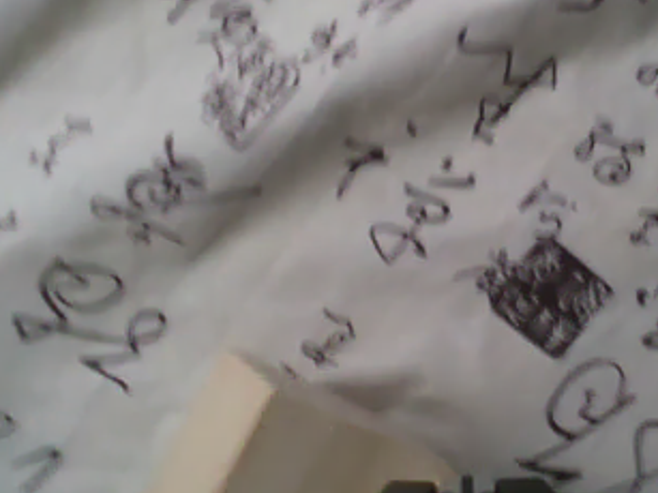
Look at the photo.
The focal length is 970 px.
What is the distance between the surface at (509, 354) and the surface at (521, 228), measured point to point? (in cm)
approx. 4.1 cm
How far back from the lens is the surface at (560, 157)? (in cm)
approx. 30.4 cm
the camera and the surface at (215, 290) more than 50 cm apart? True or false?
false
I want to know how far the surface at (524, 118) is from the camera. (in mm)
approx. 304 mm
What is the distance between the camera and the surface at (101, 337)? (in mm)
approx. 316 mm
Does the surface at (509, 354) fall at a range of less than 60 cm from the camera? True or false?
true
